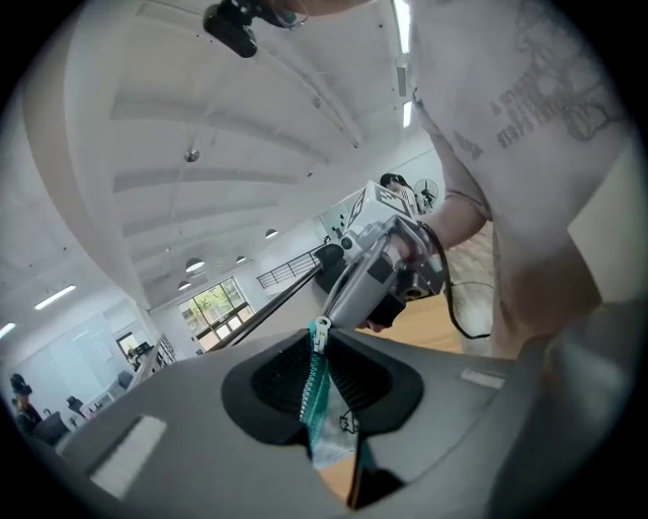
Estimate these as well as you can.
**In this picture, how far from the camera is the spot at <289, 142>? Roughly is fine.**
320 centimetres

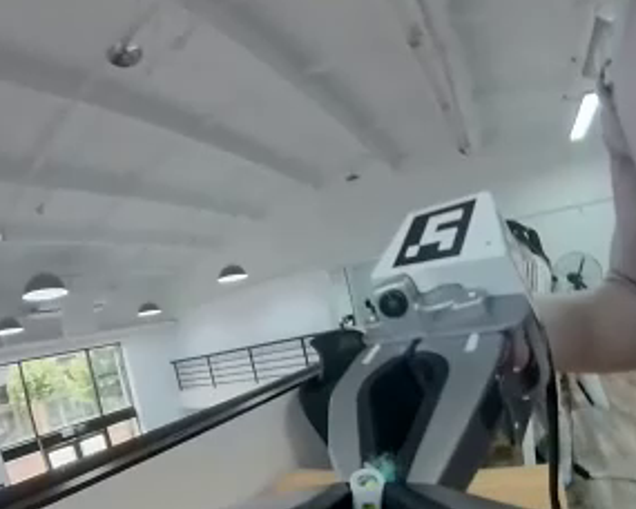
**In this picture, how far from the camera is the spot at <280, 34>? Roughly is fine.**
290 centimetres

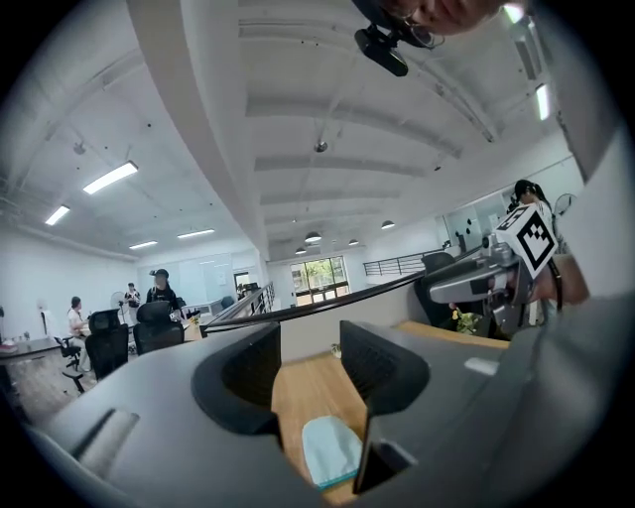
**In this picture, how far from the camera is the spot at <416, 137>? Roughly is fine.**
255 centimetres

